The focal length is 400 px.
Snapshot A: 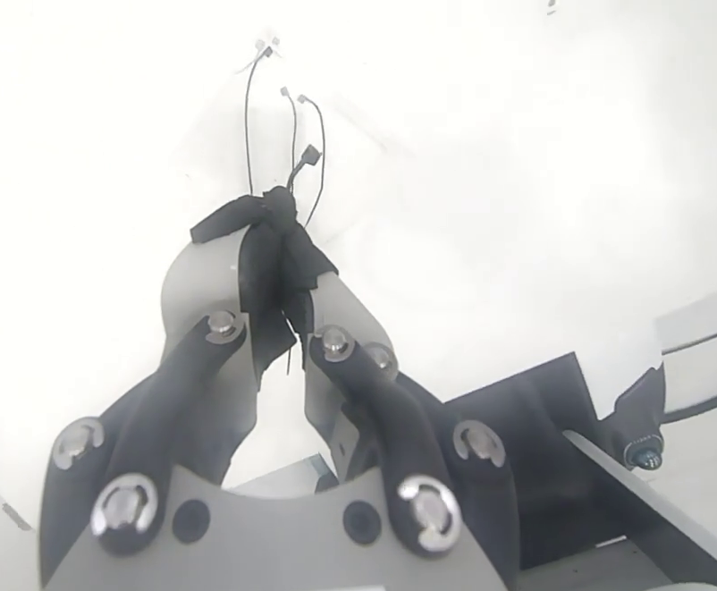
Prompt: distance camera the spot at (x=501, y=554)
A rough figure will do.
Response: 7 cm

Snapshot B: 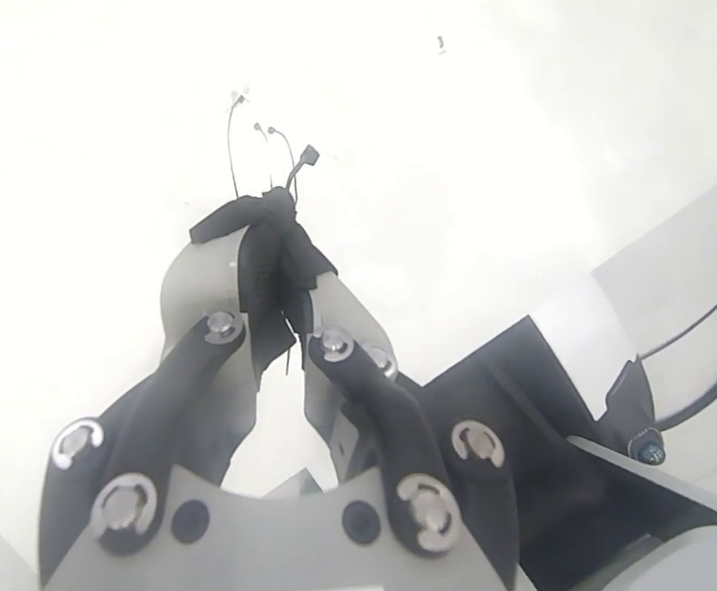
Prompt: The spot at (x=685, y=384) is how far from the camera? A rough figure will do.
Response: 132 cm

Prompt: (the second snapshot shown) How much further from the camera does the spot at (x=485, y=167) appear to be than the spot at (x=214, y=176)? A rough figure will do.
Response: 5 cm

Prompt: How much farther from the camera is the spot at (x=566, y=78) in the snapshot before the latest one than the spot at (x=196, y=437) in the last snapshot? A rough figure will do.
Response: 15 cm

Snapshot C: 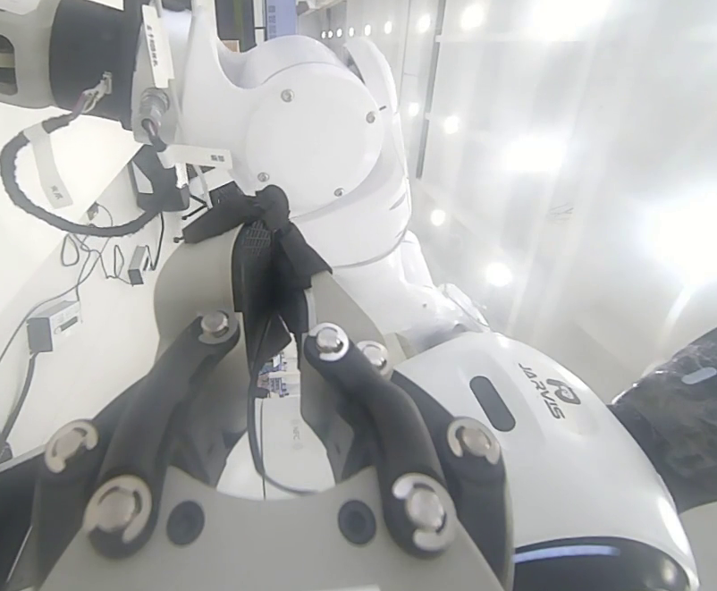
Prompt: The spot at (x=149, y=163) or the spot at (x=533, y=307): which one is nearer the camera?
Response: the spot at (x=149, y=163)

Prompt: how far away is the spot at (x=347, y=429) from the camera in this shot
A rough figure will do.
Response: 9 cm

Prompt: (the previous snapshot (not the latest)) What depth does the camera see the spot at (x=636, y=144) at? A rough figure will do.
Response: 34 cm

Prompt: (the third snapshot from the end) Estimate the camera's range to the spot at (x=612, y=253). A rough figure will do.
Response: 28 cm

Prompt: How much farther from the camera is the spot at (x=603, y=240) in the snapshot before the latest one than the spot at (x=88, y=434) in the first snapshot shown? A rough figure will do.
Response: 28 cm

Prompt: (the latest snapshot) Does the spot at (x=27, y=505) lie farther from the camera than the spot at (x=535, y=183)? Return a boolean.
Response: false

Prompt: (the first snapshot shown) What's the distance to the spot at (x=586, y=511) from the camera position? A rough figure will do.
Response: 70 cm

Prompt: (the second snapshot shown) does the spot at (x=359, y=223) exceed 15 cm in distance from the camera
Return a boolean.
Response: true

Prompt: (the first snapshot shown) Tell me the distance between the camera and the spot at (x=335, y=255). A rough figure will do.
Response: 25 cm

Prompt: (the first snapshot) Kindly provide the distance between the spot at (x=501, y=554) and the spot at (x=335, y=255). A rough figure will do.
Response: 19 cm

